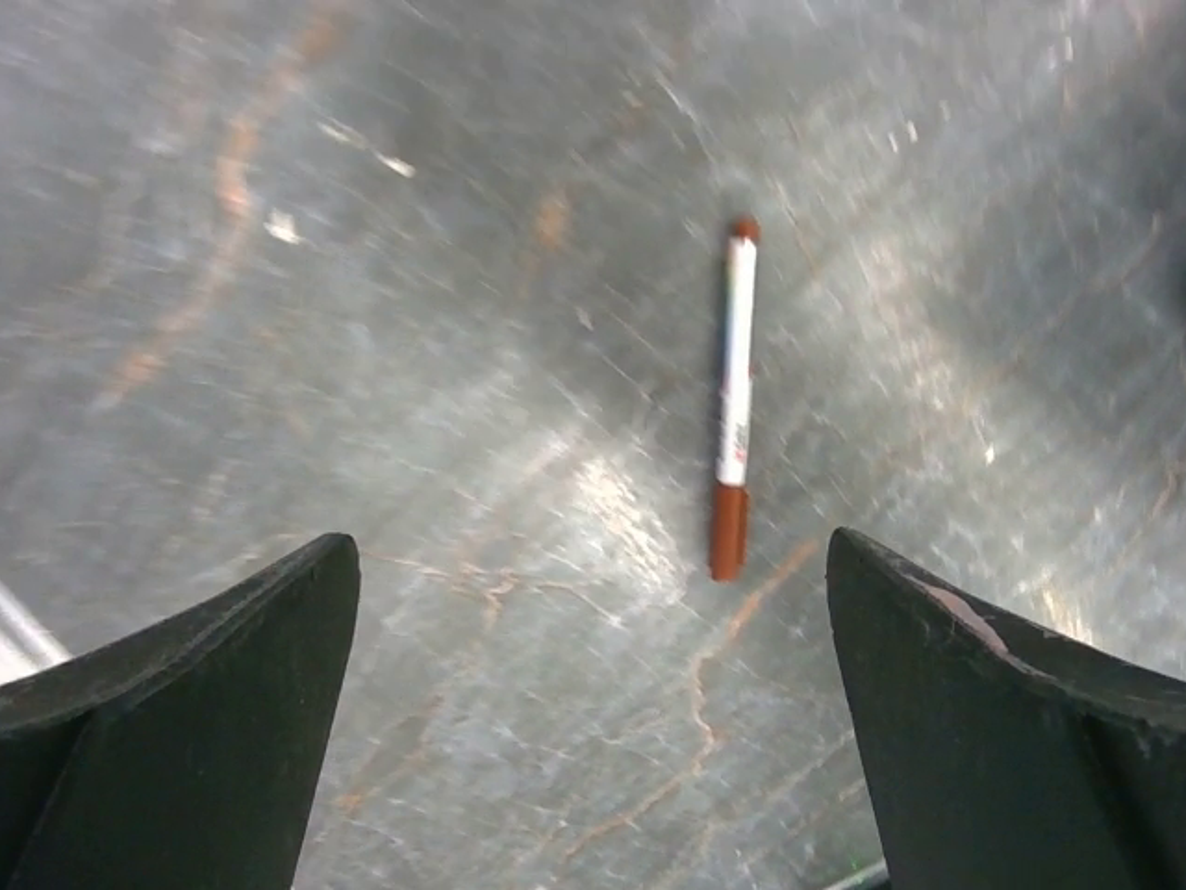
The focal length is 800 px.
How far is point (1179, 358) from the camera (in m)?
0.319
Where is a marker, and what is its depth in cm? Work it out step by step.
Pixel: (727, 557)
Opposite edges: (726, 580), (748, 217)
Size in the image = √((748 - 726)² + (580 - 217)²) = 364 px
True size ≈ 14.4 cm
Depth = focal length × true size / size in the image = 800 × 14.4 / 364 = 31.6 cm
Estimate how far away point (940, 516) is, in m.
0.335
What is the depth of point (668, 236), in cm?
29.6
